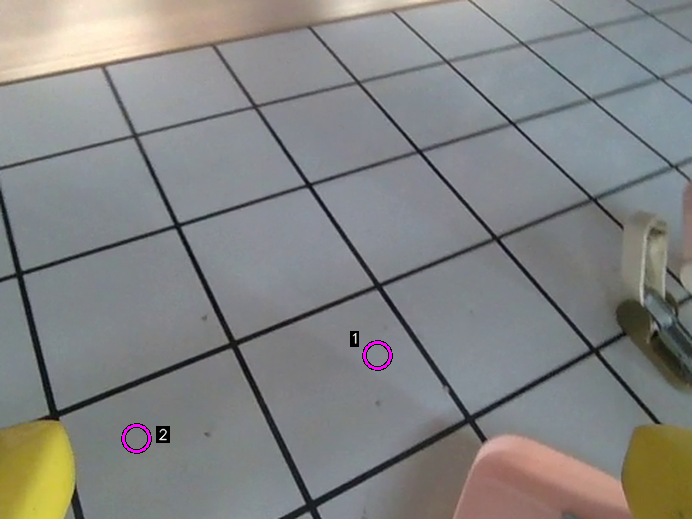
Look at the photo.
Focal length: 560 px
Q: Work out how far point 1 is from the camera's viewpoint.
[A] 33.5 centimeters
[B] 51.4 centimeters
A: A
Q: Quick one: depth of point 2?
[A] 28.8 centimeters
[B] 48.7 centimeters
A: A
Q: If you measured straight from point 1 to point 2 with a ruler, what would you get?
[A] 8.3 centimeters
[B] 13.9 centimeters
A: B
